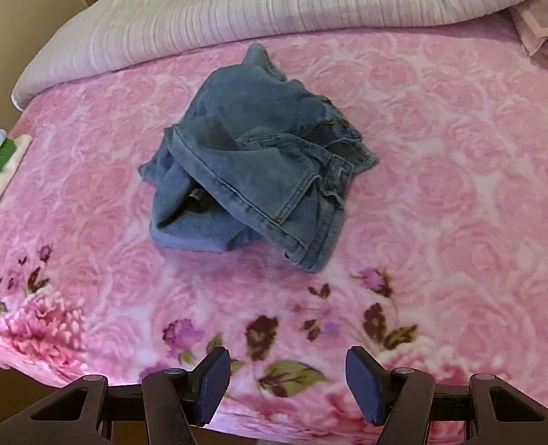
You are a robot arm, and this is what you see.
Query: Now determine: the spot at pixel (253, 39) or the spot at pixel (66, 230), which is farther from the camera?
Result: spot at pixel (253, 39)
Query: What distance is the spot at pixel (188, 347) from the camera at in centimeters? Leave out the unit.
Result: 45.8
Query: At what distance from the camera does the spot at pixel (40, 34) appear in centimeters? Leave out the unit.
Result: 177.4
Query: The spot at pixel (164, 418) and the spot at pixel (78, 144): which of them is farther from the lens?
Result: spot at pixel (78, 144)
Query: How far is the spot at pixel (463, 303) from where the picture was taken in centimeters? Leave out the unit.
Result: 40.9
